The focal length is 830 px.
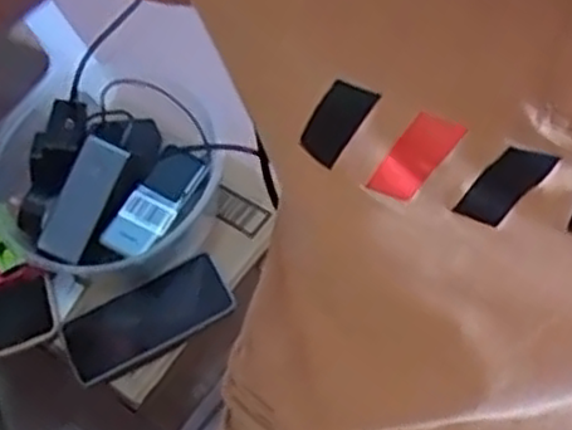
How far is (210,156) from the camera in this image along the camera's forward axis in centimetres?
85.4

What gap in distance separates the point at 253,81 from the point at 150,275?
58.8 cm

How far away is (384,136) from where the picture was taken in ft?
0.860

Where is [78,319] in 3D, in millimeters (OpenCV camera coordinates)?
(-207, 106, 851)

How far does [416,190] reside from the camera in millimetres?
269

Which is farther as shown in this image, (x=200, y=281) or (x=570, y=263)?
(x=200, y=281)

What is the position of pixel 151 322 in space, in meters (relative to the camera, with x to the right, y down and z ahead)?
(-0.132, 0.106, 0.832)

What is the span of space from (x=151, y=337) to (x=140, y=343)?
13 mm

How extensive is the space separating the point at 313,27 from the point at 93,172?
2.066 ft

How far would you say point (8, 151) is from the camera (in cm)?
87.0

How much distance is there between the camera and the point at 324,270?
0.334 metres

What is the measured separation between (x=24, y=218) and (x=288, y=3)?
0.634m

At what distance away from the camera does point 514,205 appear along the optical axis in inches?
10.08

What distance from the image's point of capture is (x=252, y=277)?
845mm

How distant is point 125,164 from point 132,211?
0.049 m

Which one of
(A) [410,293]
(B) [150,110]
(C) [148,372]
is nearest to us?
(A) [410,293]

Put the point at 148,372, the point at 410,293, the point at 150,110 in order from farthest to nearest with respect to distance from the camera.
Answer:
1. the point at 150,110
2. the point at 148,372
3. the point at 410,293

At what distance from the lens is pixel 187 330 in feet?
2.697

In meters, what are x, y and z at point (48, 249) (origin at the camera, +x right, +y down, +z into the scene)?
(-0.232, 0.034, 0.839)

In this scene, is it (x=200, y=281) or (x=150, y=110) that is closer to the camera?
(x=200, y=281)

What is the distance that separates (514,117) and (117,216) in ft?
2.122

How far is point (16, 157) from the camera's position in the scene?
0.888 m
